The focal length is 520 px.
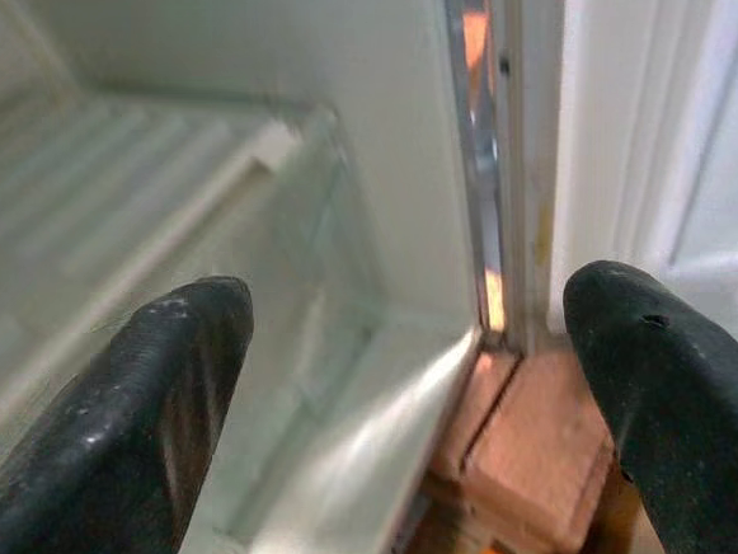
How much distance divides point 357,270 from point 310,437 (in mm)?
147

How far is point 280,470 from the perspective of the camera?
41.1 cm

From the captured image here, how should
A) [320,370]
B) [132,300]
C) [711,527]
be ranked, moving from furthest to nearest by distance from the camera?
[320,370] > [132,300] > [711,527]

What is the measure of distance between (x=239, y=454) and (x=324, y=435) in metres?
0.09

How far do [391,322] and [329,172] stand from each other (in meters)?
0.19

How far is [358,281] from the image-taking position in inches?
18.05

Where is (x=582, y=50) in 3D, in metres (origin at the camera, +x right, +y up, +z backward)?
(0.104, 0.111, -0.247)

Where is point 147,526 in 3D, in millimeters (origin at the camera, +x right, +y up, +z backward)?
(-27, -31, -64)

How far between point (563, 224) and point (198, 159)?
0.757 ft

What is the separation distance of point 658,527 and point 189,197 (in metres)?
0.25

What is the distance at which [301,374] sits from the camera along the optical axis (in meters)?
0.41

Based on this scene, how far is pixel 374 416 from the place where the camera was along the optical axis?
0.45 metres

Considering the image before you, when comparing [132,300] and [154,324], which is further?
[132,300]

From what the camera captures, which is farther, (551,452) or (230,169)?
(551,452)

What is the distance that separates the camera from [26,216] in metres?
0.29

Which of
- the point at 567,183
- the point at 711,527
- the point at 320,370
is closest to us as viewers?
the point at 711,527

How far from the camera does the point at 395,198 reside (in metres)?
0.38

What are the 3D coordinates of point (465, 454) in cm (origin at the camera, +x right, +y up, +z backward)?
(8.8, -16.2, -47.0)

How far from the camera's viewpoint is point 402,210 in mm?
390

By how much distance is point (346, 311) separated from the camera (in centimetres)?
45.7

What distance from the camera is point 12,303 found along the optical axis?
0.790 feet

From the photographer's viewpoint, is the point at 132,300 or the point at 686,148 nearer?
the point at 132,300

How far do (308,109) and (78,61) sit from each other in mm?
230
